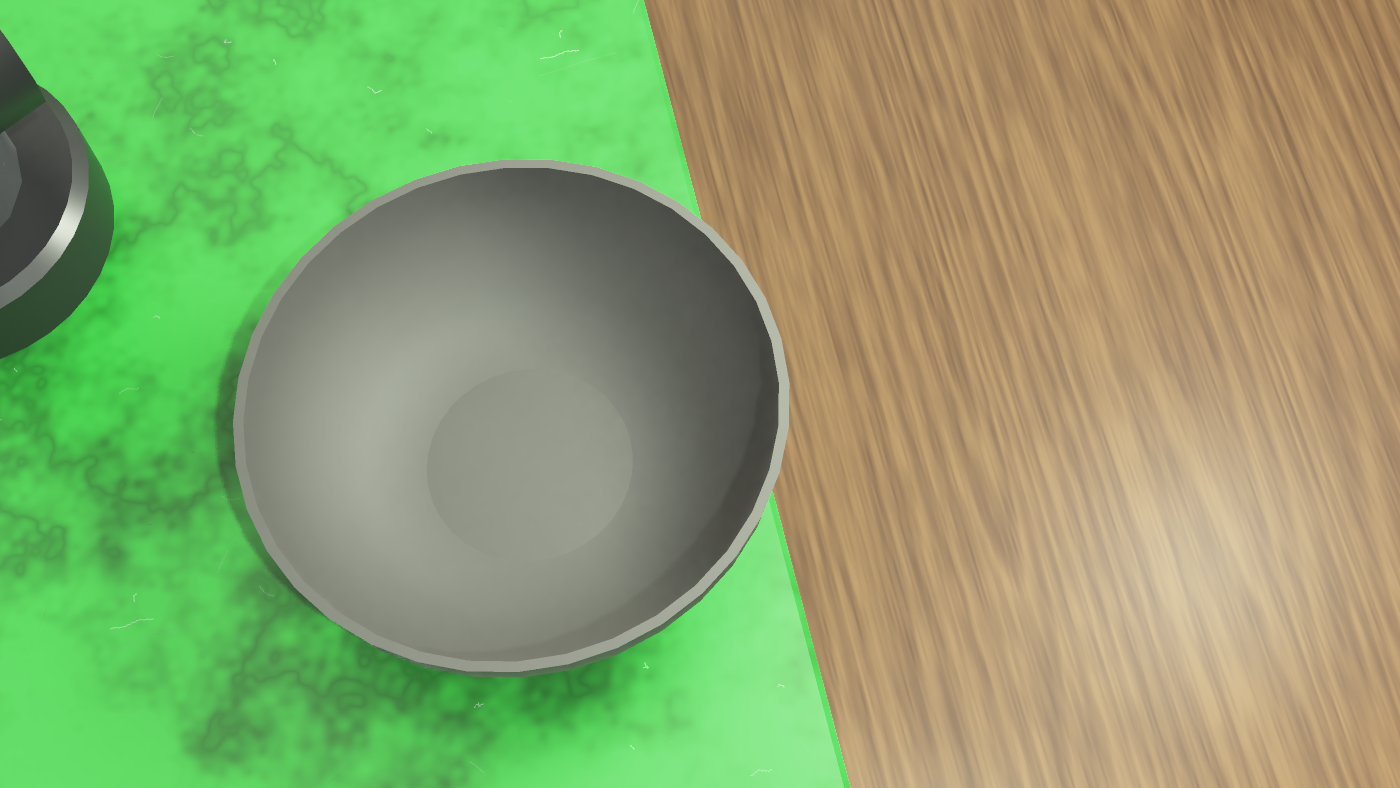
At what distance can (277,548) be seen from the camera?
583mm

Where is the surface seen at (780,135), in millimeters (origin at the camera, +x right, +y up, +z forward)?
(65, 210, 1693)

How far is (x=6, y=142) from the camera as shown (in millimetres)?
646

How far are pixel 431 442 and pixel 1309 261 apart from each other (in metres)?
1.138

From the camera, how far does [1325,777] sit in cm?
146.7

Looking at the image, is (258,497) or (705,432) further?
(705,432)

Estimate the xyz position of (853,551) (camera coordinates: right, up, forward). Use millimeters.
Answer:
(114, -117, 1548)

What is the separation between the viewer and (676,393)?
25.35 inches

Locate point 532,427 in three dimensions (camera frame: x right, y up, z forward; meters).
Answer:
(-0.052, -0.010, 0.647)

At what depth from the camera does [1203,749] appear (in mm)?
1479

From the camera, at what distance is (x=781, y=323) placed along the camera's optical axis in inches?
64.00

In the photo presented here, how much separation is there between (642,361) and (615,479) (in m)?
0.039

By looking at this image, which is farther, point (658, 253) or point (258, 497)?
point (658, 253)

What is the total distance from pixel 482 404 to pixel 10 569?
0.153 metres

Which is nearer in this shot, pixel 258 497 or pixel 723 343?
pixel 258 497

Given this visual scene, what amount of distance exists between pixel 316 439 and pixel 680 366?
0.371 feet

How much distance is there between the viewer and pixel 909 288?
163.3 cm

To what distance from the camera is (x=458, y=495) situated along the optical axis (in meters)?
0.639

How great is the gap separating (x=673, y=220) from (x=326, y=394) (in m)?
0.119

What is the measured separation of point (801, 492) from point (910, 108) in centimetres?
34.7

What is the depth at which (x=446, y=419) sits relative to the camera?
0.649 meters
